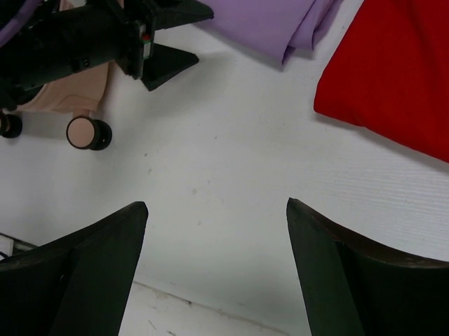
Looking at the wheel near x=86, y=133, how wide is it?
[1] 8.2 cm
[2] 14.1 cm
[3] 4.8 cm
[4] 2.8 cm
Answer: [3] 4.8 cm
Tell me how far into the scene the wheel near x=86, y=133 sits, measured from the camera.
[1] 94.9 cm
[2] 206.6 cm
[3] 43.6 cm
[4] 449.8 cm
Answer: [3] 43.6 cm
